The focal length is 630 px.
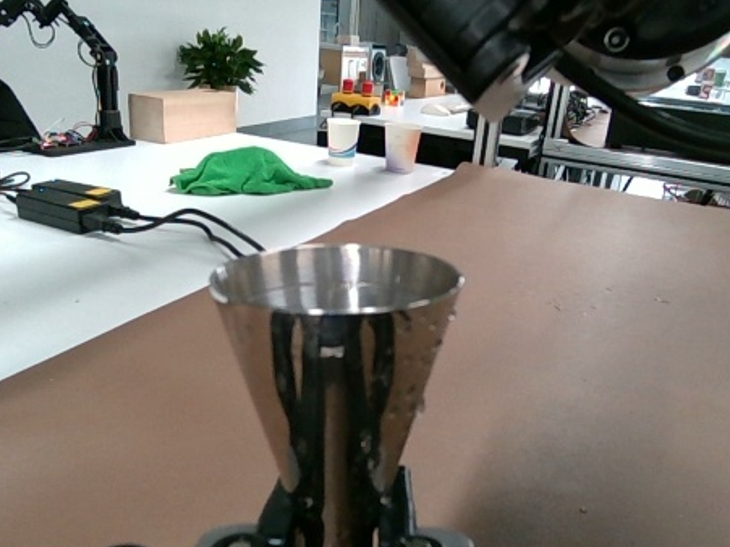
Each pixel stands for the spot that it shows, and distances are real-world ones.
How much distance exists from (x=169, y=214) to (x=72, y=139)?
0.489 metres

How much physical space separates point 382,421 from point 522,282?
0.588 m

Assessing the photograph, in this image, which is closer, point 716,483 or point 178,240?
point 716,483

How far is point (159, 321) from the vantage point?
0.522 metres

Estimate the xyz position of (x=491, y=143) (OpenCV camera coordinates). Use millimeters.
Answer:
(254, -261, 1255)

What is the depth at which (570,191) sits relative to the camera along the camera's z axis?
3.705 ft

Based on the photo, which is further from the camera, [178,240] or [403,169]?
[403,169]

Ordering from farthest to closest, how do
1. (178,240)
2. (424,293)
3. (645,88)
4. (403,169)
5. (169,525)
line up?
(403,169), (178,240), (169,525), (645,88), (424,293)

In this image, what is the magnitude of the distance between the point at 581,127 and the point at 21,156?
4.976 ft

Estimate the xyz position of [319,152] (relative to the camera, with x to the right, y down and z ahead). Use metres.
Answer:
(-0.095, -0.255, 1.340)

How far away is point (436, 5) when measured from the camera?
0.678ft

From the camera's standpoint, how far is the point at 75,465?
348 mm

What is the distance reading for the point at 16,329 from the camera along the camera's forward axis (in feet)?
1.667

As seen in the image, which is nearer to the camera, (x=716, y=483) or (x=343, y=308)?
(x=343, y=308)

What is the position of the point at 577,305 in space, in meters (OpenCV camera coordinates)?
(0.214, 0.032, 0.624)

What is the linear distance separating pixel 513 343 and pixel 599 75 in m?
0.312

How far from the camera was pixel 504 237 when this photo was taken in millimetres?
828

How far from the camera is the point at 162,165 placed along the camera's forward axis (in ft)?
3.652

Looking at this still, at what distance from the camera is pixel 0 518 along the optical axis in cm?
30.7

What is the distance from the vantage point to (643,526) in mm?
331

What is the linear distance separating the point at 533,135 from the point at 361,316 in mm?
1885

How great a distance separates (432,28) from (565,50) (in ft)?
0.224

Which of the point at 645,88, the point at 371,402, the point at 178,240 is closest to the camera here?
the point at 371,402
